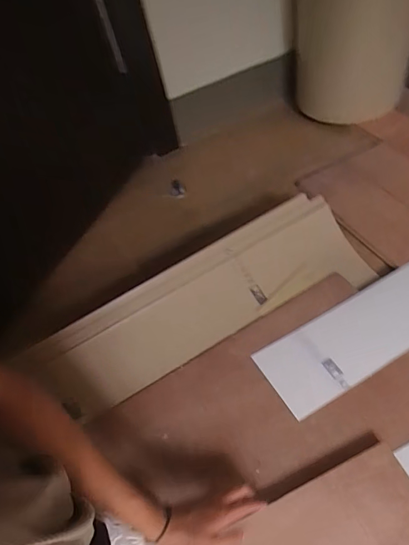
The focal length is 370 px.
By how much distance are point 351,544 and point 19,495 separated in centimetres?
41.3

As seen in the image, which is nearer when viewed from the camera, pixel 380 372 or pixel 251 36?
pixel 380 372

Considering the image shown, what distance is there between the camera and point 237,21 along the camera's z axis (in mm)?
950

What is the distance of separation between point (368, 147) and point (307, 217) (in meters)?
0.328

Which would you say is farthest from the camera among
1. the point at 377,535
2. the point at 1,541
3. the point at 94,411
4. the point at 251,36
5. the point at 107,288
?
the point at 251,36

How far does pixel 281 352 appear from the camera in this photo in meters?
0.623

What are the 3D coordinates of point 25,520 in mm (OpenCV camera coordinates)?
(-89, 124, 181)

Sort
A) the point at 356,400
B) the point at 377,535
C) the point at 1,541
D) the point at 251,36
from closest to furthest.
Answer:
the point at 1,541, the point at 377,535, the point at 356,400, the point at 251,36

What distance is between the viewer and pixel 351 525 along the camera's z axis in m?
0.402

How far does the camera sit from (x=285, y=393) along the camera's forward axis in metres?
0.573

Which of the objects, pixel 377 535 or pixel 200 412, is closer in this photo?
pixel 377 535

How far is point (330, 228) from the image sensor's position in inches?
29.03

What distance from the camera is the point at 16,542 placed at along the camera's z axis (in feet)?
0.556

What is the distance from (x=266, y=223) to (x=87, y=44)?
1.651ft

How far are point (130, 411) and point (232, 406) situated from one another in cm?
16.9

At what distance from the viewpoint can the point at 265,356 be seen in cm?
62.4

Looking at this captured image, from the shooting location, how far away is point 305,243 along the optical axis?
2.407ft

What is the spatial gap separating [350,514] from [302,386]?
0.210 metres

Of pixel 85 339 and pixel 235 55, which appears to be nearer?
pixel 85 339

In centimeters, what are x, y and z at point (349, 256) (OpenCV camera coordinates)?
(28.6, -2.8, 71.7)

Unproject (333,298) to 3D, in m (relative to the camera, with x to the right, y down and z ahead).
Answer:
(0.245, 0.050, 0.679)

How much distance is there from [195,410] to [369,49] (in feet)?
4.007

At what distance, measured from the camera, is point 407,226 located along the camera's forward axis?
0.776 metres
